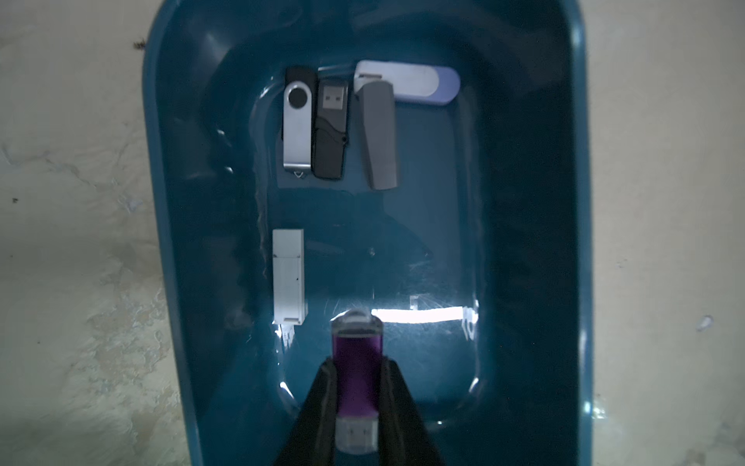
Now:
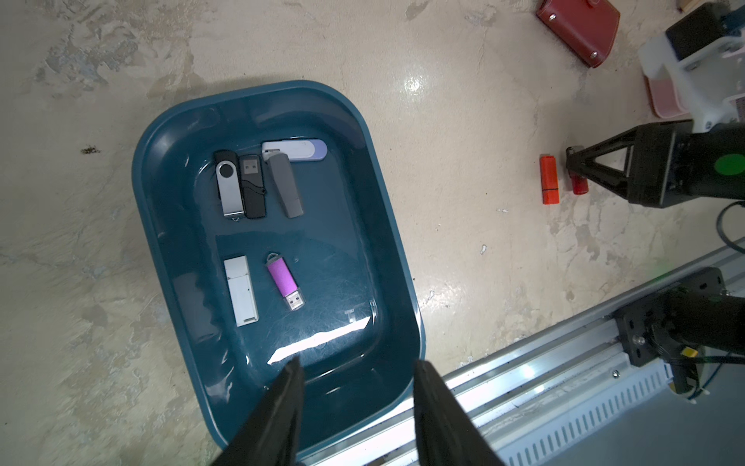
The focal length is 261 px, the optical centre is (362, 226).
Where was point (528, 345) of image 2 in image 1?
out of view
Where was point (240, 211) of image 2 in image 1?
[306, 163]
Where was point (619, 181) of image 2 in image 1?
out of view
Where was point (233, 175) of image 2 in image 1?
[306, 106]
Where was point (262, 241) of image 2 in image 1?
[330, 215]
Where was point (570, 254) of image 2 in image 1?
out of view
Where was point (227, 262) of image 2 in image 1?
[277, 233]
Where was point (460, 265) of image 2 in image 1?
[645, 339]
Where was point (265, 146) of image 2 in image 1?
[362, 67]
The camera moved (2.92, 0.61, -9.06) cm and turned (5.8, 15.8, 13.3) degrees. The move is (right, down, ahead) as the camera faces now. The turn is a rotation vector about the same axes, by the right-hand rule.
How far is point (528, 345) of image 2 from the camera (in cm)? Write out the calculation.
Match in image 1: out of view, so can't triangulate
Depth ≈ 30.7 cm
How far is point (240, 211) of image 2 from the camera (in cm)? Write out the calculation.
Match in image 1: (306, 163)
Lens distortion: small
Without the rotation = (306, 163) rotated by (-5.8, -15.8, -13.3) degrees = (214, 210)
Disparity in x = 214 - 240 = -26 px
Pixels from centre = 214 - 362 = -148 px
Depth = (focal length * move right - pixels from centre * move ahead) / disparity = (261 * 2.92 - (-148) * (-9.06)) / (-26) = (762.12 - 1340.88) / (-26) = -578.76 / (-26) = 22.3 cm
